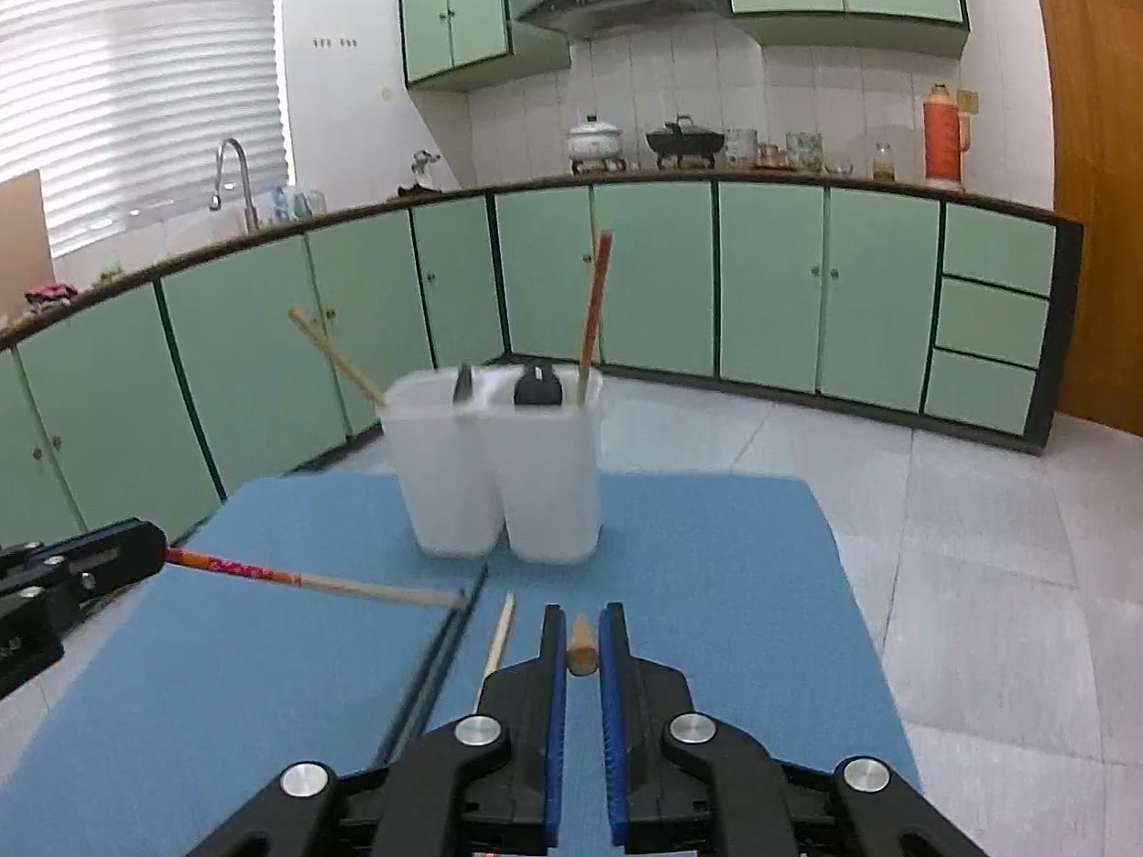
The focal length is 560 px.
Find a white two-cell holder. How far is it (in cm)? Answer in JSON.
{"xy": [435, 445], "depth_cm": 36.5}
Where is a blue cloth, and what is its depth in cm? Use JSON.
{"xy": [226, 681], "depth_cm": 30.9}
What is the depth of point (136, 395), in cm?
111.2
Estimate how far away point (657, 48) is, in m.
1.886
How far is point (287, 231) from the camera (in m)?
1.375
